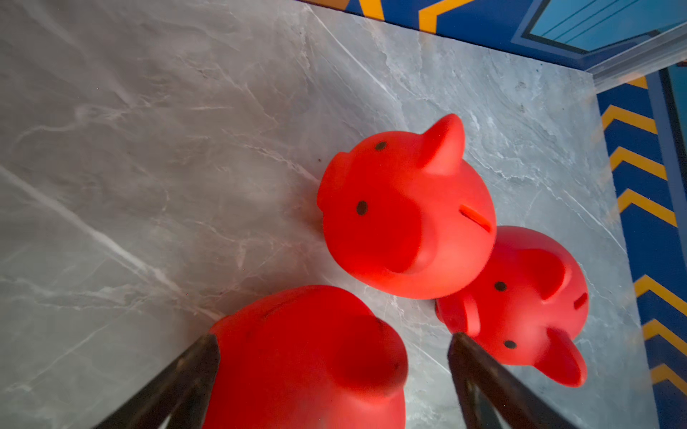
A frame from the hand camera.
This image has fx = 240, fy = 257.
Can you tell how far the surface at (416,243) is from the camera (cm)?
10.5 cm
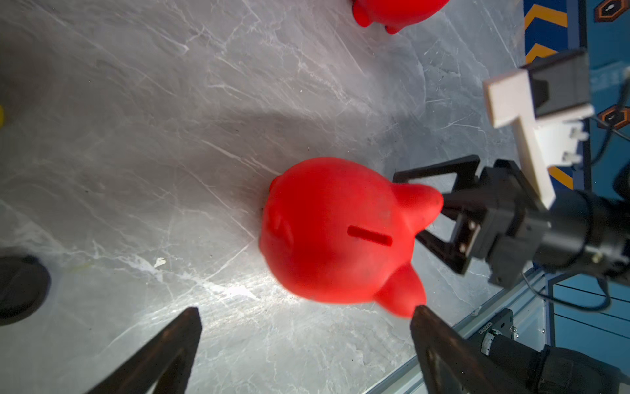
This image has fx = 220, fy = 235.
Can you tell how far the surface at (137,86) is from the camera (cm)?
15.5 cm
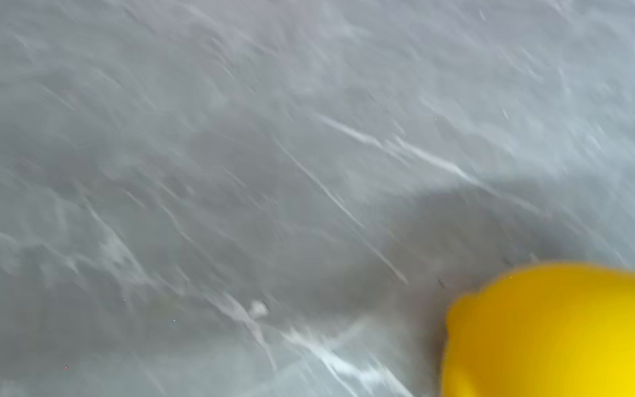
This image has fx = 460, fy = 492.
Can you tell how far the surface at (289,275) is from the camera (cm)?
21.7 cm
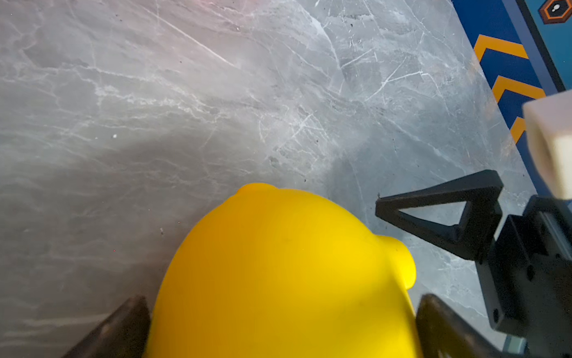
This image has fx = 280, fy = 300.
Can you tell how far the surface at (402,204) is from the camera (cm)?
20.6 cm
